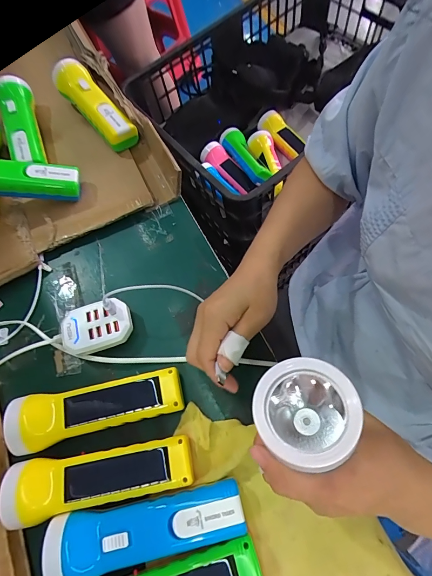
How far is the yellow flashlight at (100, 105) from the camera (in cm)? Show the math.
Edges: (57, 62), (131, 148)
Actual span ≈ 16.7 cm
Span in pixels = √((131 - 57)² + (148 - 62)²) = 113 px
Focal length ≈ 330 px
Distance from the camera = focal length × actual span / span in pixels = 330 × 16.7 / 113 = 48.8 cm
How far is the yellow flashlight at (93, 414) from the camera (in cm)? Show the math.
Edges: (3, 433), (180, 381)
Actual span ≈ 18.3 cm
Span in pixels = √((180 - 3)² + (433 - 381)²) = 184 px
Distance from the camera = focal length × actual span / span in pixels = 330 × 18.3 / 184 = 32.8 cm
